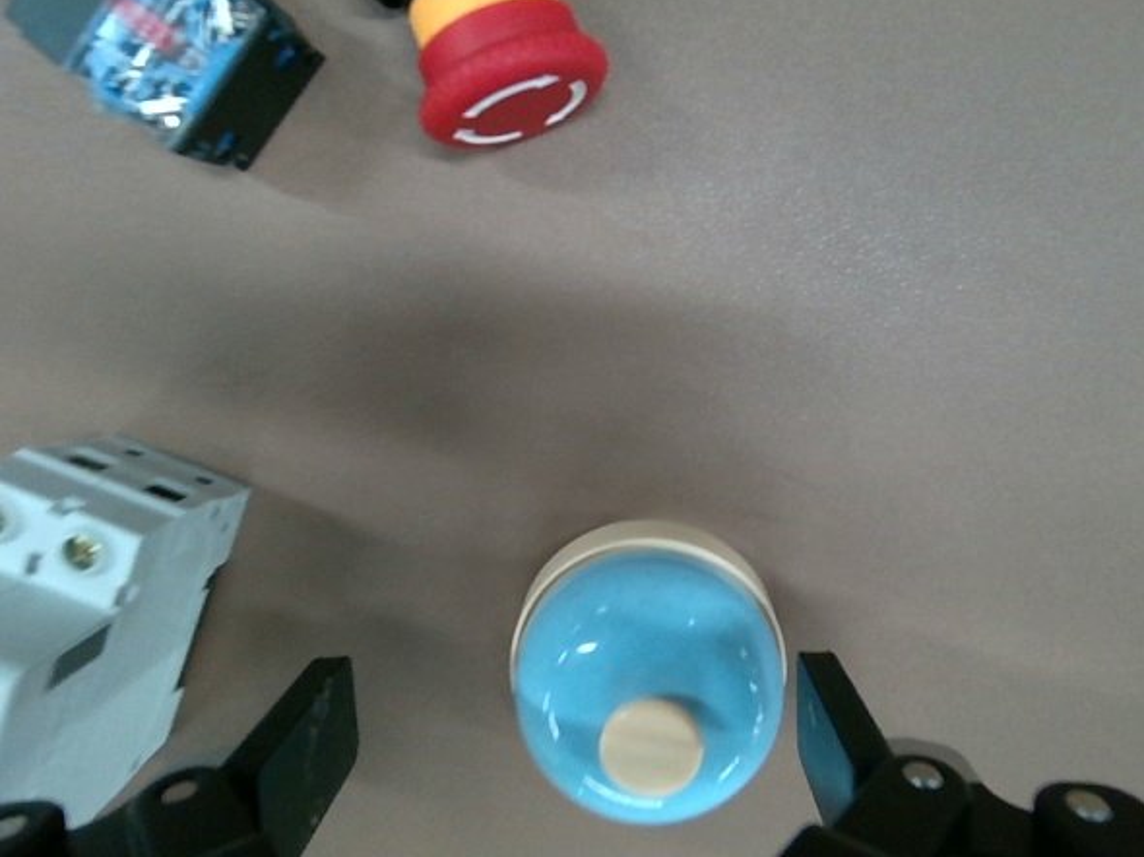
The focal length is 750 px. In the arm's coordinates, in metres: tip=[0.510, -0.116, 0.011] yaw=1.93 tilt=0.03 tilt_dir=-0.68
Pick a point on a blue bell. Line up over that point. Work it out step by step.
Blue bell: at (648, 698)
Going straight down, the gripper lands at: (575, 667)
Error right in the picture ≈ 0.015 m
Error up in the picture ≈ 0.004 m
Picture right, in the arm's axes = (cos(yaw), sin(yaw)) = (cos(1.93), sin(1.93)) = (-0.352, 0.936)
Picture up, in the arm's axes = (-sin(yaw), cos(yaw)) = (-0.936, -0.352)
Move = error right × picture right + error up × picture up = 0.015 × (-0.352, 0.936) + 0.004 × (-0.936, -0.352) = (-0.009, 0.013) m
Goal = tip + move = (0.510, -0.116) + (-0.009, 0.013) = (0.501, -0.103) m
Distance to move = √((-0.009)² + 0.013²) = 0.016 m
Lined up already (within 0.02 m)? 0.016 < 0.02, so yes
